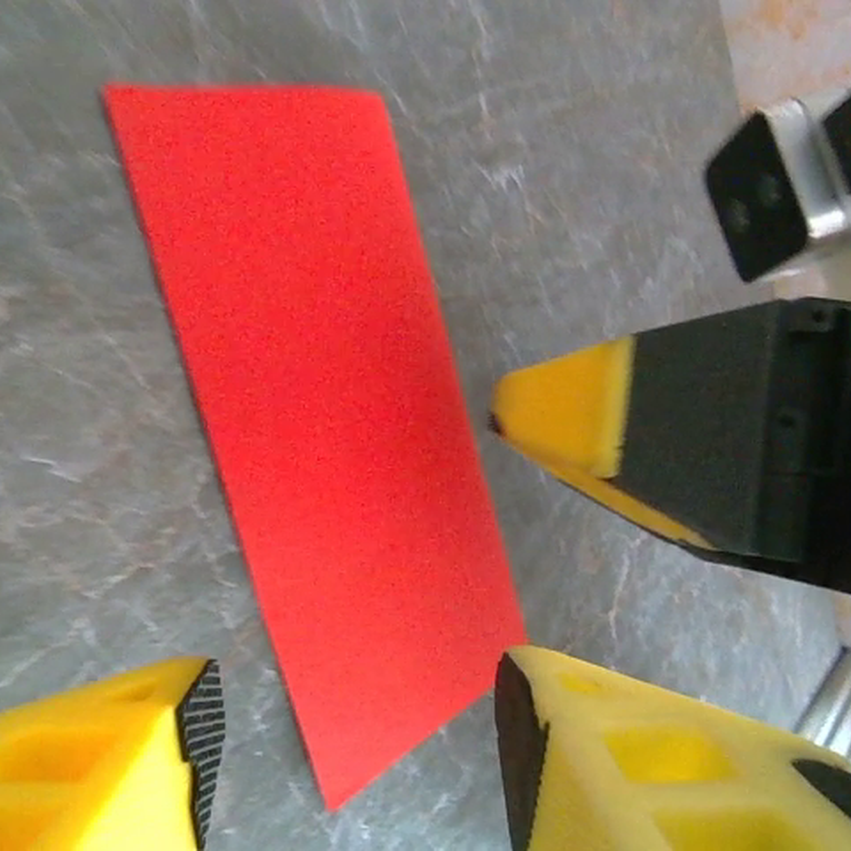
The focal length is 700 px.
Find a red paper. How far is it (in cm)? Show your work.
Location: (272, 194)
Endpoints: (241, 89), (430, 732)
Apparent size = √((430 − 241)² + (732 − 89)²) = 670 px
Actual size ≈ 19.8 cm
Distance = focal length × actual size / apparent size = 700 × 19.8 / 670 = 20.7 cm
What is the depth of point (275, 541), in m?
0.183
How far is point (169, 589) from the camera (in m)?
0.161
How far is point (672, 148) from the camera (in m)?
0.419
